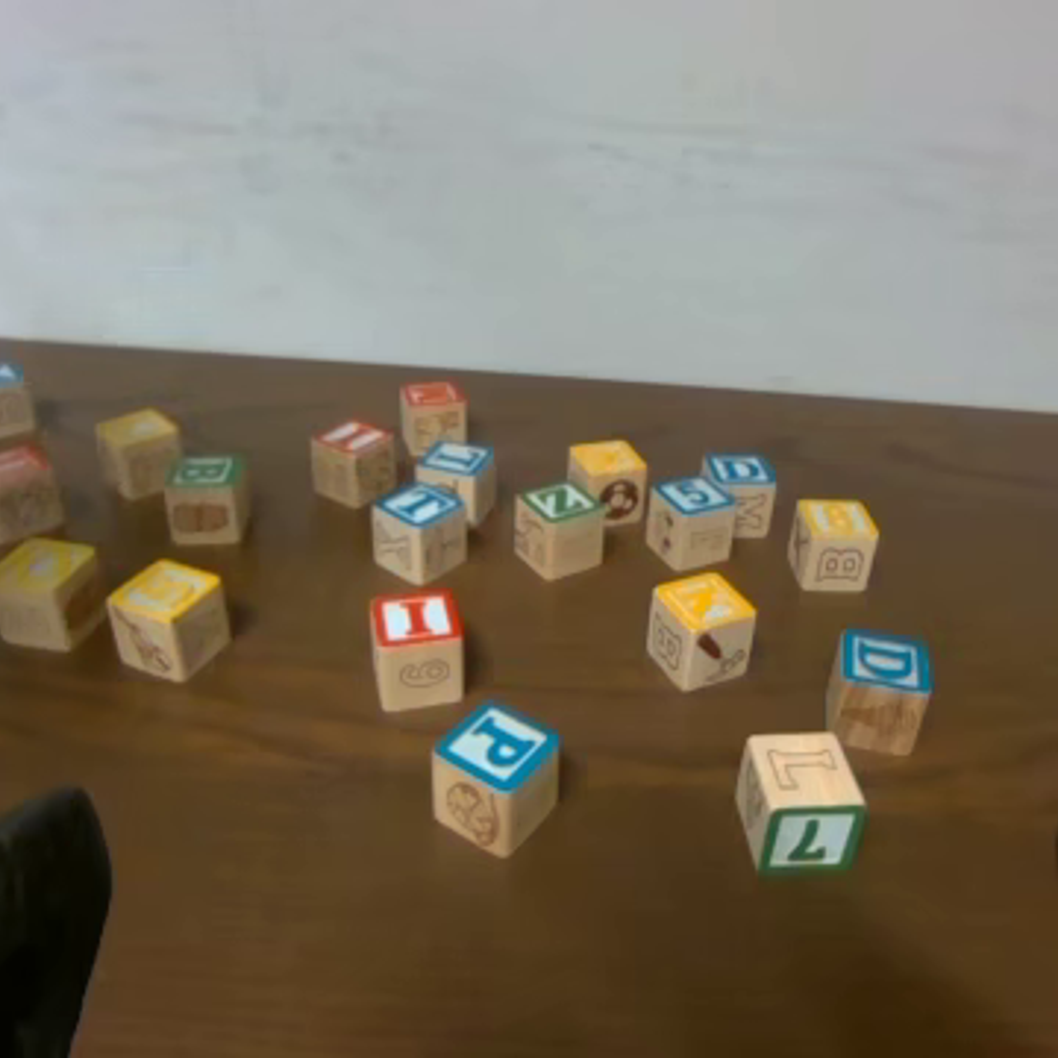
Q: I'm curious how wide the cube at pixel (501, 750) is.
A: 4 cm
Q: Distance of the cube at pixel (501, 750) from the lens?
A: 29 cm
